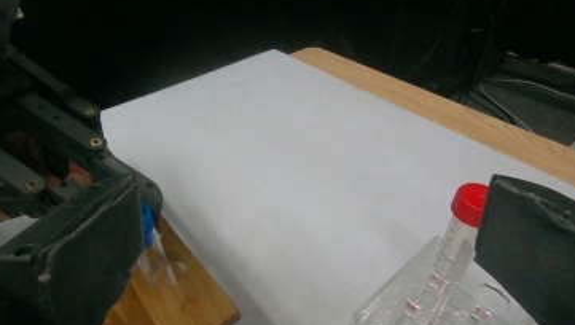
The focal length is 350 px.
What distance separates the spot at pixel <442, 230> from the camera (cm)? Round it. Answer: 31
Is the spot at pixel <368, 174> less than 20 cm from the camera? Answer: no
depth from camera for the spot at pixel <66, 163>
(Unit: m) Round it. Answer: 0.18
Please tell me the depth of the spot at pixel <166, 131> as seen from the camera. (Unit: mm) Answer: 443
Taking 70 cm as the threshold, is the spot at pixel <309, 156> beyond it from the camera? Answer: no
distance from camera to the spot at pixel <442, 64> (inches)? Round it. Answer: 61
